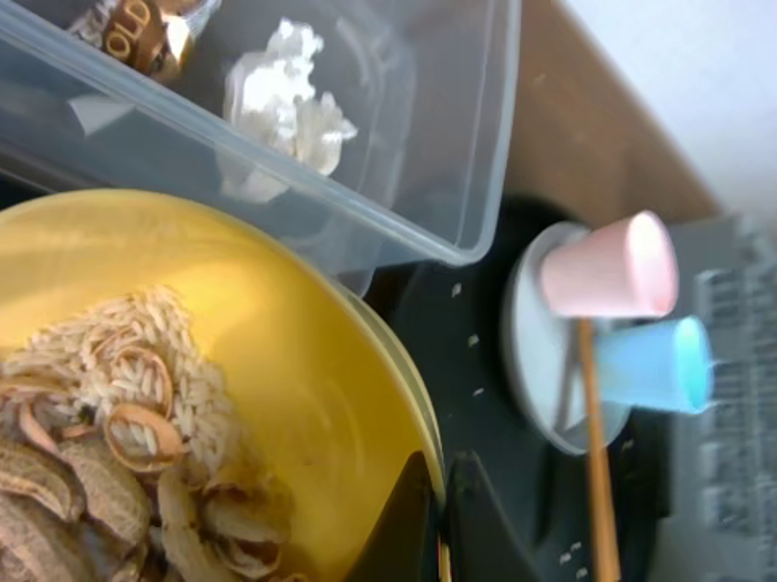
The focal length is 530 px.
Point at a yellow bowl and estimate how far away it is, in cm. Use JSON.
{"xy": [326, 388], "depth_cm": 11.7}
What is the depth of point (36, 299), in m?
0.116
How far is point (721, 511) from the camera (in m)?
0.466
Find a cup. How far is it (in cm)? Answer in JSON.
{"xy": [606, 274], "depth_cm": 37.0}
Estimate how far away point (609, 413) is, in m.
0.459
